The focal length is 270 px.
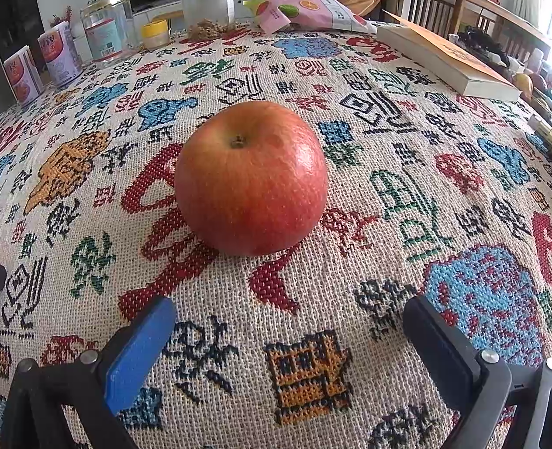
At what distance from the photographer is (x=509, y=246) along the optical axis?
0.117m

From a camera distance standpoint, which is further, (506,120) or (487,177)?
(506,120)

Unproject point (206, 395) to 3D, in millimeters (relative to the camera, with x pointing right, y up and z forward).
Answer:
(-29, -68, 90)

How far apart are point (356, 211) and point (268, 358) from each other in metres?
0.086

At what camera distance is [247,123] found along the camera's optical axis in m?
0.098

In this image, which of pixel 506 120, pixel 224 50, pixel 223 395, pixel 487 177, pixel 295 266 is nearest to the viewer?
pixel 223 395

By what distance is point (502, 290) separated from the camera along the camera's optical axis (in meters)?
0.103

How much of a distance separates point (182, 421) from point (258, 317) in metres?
0.057

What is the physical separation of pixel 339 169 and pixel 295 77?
13.8 centimetres

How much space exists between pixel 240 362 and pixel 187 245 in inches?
2.50

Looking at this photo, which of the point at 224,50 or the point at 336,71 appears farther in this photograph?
the point at 224,50

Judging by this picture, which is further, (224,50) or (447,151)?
(224,50)

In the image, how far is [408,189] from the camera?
0.146 metres

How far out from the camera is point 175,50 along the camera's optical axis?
1.070 ft

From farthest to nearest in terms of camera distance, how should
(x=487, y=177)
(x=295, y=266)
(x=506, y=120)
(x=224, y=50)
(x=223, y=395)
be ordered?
(x=224, y=50) > (x=506, y=120) > (x=487, y=177) > (x=295, y=266) > (x=223, y=395)

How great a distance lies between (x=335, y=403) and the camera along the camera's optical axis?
8.6 centimetres

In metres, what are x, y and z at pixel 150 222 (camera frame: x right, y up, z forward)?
(-0.070, 0.001, 0.139)

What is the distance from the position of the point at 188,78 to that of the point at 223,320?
0.830 feet

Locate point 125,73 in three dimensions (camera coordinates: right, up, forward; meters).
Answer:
(-0.214, 0.209, 0.291)

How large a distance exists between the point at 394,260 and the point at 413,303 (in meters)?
0.029

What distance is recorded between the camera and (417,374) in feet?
0.288

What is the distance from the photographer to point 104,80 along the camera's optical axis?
0.291m

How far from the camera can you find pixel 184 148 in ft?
0.329
